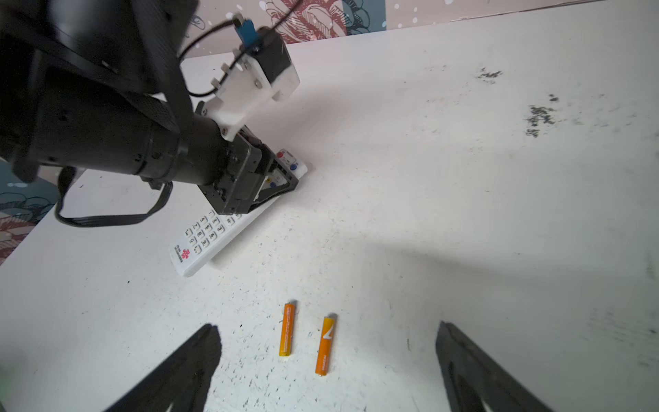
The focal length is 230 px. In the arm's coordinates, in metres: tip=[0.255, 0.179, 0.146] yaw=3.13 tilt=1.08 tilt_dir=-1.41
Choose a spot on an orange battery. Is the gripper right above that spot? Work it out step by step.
Orange battery: at (328, 323)
Where the gripper would land: (373, 351)
Offset right in the image ≈ -0.039 m
Offset up in the image ≈ 0.021 m
Image right, in the arm's axes = (cos(yaw), sin(yaw)) = (cos(3.13), sin(3.13)) = (-1.000, 0.012)
Image up, in the arm's axes = (-sin(yaw), cos(yaw)) = (-0.012, -1.000)
Move = offset right × image right + offset up × image up = -0.039 × (-1.000, 0.012) + 0.021 × (-0.012, -1.000) = (0.039, -0.021) m
Goal = tip + move = (0.255, 0.179) + (0.039, -0.021) = (0.294, 0.158) m
Length of the move = √(0.039² + (-0.021)²) = 0.044 m
Lined up (within 0.02 m)? 0.044 ≥ 0.02, so no
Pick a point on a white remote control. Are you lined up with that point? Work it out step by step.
White remote control: at (211, 232)
Where the gripper would land: (373, 351)
Offset right in the image ≈ -0.162 m
Offset up in the image ≈ 0.107 m
Image right, in the arm's axes = (cos(yaw), sin(yaw)) = (cos(3.13), sin(3.13)) = (-1.000, 0.012)
Image up, in the arm's axes = (-sin(yaw), cos(yaw)) = (-0.012, -1.000)
Move = offset right × image right + offset up × image up = -0.162 × (-1.000, 0.012) + 0.107 × (-0.012, -1.000) = (0.161, -0.109) m
Goal = tip + move = (0.255, 0.179) + (0.161, -0.109) = (0.416, 0.070) m
Length of the move = √(0.161² + (-0.109)²) = 0.194 m
Lined up (within 0.02 m)? 0.194 ≥ 0.02, so no
